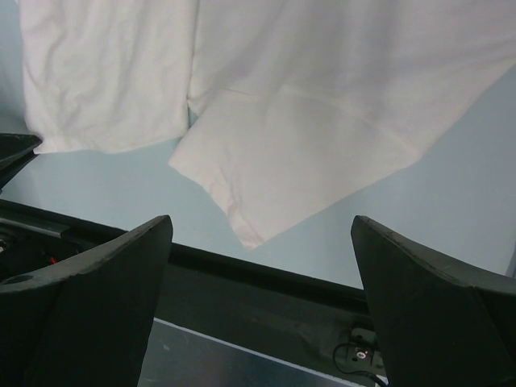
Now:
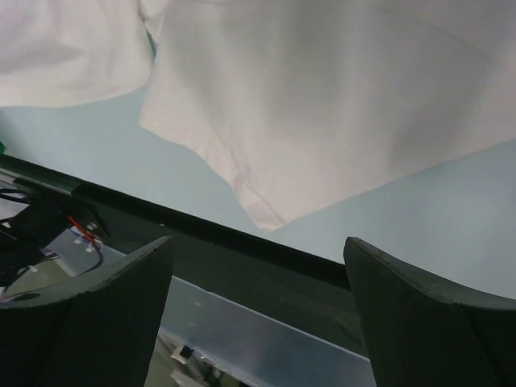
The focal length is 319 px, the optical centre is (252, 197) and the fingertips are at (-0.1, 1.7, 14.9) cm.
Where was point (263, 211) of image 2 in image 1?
[248, 232]
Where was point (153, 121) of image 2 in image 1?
[180, 162]
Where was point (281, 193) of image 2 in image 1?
[262, 219]
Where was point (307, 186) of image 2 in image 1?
[280, 213]
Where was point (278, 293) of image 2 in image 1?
[250, 315]
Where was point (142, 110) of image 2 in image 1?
[173, 154]
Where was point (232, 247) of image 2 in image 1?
[213, 273]
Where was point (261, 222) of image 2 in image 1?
[246, 241]
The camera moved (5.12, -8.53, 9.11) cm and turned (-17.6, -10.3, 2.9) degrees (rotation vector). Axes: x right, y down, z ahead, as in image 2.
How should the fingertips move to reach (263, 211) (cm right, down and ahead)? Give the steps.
Same point in image 1: (248, 232)
Lens distortion: small
Without the rotation = (248, 232) rotated by (17.6, 10.3, -2.9) degrees = (306, 131)
Disparity in y = 131 - 211 = -80 px
Pixels from centre = 131 - 197 = -66 px
Depth = (focal length · move down - pixels from centre · move ahead) / disparity = (319 · (-8.53) - (-66) · 9.11) / (-80) = (-2721.07 - (-601.26)) / (-80) = -2119.81 / (-80) = 26.5 cm
Right of the camera = (x - centre x) · depth / focal length = (263 - 252) · 26.5 / 319 = 0.9 cm
Down from the camera = (y - centre y) · depth / focal length = (211 - 197) · 26.5 / 319 = 1.2 cm
Offset = (right, down, depth) - fingertips = (0.9, 1.2, 26.5) - (-0.1, 1.7, 14.9) = (1.0, -0.5, 11.6) cm
Is that point where the fingertips would close? no
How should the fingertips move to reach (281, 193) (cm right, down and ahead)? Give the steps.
Same point in image 1: (262, 219)
Lens distortion: small
Without the rotation = (262, 219) rotated by (17.6, 10.3, -2.9) degrees = (320, 117)
Disparity in y = 117 - 193 = -76 px
Pixels from centre = 117 - 197 = -80 px
Depth = (focal length · move down - pixels from centre · move ahead) / disparity = (319 · (-8.53) - (-80) · 9.11) / (-76) = (-2721.07 - (-728.8)) / (-76) = -1992.27 / (-76) = 26.2 cm
Right of the camera = (x - centre x) · depth / focal length = (281 - 252) · 26.2 / 319 = 2.4 cm
Down from the camera = (y - centre y) · depth / focal length = (193 - 197) · 26.2 / 319 = -0.3 cm
Offset = (right, down, depth) - fingertips = (2.4, -0.3, 26.2) - (-0.1, 1.7, 14.9) = (2.5, -2.0, 11.3) cm
Is that point where the fingertips would close? no
